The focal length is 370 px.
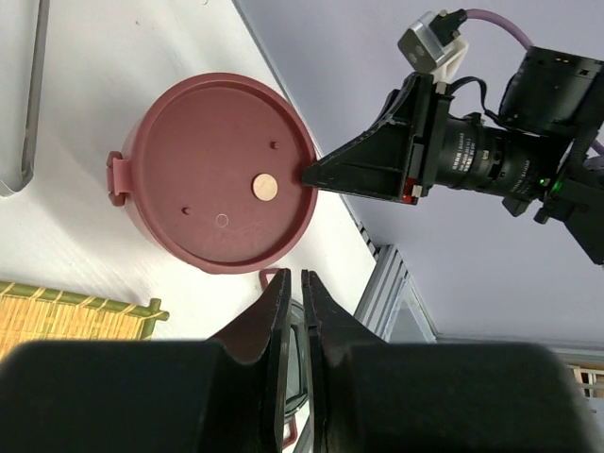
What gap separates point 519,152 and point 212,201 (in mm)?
243

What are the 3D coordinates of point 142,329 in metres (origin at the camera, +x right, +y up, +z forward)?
(-0.139, -0.086, 0.317)

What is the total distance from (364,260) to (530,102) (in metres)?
0.413

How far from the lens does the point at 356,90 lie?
564mm

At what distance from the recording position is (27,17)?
0.293 meters

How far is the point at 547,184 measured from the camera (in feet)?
0.977

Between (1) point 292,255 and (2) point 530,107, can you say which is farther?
(1) point 292,255

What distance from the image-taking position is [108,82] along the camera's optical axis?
13.27 inches

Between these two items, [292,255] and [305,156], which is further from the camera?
[292,255]

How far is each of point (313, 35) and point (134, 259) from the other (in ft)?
1.339

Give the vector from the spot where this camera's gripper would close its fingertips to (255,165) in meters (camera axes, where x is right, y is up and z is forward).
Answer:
(-0.034, 0.067, 0.126)

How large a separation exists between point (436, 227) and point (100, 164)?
556 mm

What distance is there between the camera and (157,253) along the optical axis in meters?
0.354

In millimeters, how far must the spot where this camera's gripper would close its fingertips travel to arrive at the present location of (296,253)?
364

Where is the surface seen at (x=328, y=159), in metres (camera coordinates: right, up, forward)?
(0.020, 0.057, 0.295)

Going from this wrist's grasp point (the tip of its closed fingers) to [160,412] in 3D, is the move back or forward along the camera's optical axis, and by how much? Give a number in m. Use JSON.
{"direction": "back", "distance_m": 0.117}

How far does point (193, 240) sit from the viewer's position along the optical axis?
0.838 feet

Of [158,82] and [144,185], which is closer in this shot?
[144,185]

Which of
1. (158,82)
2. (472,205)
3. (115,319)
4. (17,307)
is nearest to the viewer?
(17,307)

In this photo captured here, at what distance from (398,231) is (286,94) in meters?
0.333

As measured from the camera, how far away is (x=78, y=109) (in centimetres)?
31.4

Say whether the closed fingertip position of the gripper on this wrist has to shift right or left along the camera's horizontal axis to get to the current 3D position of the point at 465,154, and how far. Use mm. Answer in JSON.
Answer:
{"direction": "right", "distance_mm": 130}

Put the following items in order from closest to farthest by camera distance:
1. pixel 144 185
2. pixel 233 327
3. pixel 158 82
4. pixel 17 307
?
pixel 233 327 → pixel 144 185 → pixel 17 307 → pixel 158 82

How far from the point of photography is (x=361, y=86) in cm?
55.7

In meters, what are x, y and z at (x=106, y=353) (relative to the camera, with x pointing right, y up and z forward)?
(-0.018, -0.011, 0.034)

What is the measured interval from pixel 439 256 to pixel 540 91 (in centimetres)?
48.3

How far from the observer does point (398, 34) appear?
49.1cm
